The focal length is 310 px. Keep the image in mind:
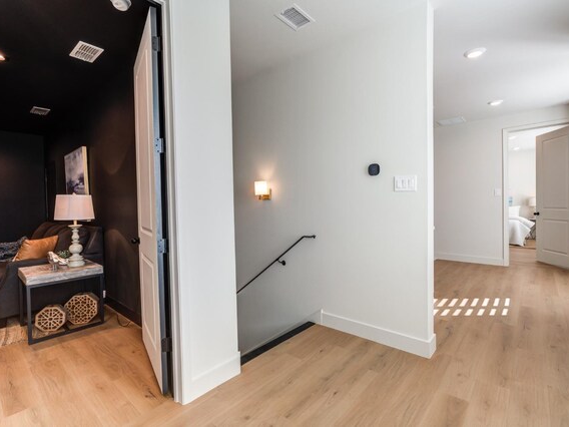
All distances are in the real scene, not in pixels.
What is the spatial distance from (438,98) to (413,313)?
3.36 metres

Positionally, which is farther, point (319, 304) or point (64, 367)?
point (319, 304)

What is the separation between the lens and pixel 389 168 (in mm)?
2458

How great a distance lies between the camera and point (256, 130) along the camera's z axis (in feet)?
11.6

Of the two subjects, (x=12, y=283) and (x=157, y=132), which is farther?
(x=12, y=283)

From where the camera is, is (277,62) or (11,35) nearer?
(11,35)

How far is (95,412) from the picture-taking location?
1.70 meters

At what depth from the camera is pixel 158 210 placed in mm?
1784

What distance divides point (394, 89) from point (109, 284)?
3.51 meters

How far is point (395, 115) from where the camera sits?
2.40m

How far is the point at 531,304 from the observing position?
3.47m

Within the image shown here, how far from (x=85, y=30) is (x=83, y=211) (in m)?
1.59

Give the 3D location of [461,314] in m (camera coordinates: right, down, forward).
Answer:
(1.80, 1.02, 3.19)

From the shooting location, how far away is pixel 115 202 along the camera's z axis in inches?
128

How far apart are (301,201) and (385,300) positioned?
1.19m

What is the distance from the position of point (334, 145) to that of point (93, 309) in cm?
278

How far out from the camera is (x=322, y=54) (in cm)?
284

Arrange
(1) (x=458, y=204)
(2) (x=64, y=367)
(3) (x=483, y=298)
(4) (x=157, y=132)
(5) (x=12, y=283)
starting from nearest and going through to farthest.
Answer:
(4) (x=157, y=132) < (2) (x=64, y=367) < (5) (x=12, y=283) < (3) (x=483, y=298) < (1) (x=458, y=204)

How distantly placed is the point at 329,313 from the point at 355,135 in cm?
161

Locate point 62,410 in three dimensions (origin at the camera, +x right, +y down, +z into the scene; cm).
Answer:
(-124, 110, 171)

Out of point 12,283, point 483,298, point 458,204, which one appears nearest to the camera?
point 12,283

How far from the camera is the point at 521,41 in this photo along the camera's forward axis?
113 inches

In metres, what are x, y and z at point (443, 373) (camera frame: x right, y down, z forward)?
(1.06, 1.07, 2.09)
